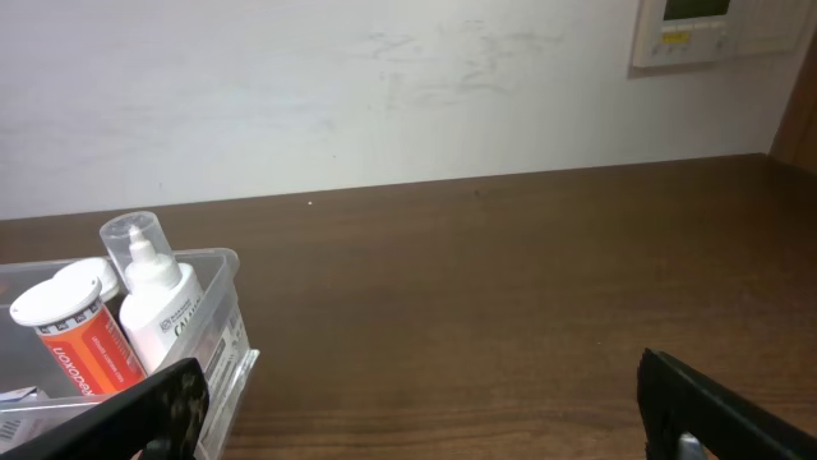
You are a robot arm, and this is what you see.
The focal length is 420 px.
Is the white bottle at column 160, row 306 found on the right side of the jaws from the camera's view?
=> No.
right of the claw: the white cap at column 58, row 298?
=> No.
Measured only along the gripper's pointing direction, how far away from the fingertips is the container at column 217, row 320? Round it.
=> Approximately 0.14 metres.
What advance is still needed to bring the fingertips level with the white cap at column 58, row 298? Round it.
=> Approximately 0.09 metres.
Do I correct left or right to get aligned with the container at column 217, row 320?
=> Left.
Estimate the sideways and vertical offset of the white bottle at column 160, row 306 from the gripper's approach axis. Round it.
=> Left by 0.15 metres, down by 0.07 metres.
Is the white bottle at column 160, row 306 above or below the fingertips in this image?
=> Above.
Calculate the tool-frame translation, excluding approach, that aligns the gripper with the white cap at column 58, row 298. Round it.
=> Left by 0.16 metres, down by 0.04 metres.
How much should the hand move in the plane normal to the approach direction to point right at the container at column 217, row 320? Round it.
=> Left by 0.12 metres, down by 0.09 metres.
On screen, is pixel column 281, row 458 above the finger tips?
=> No.
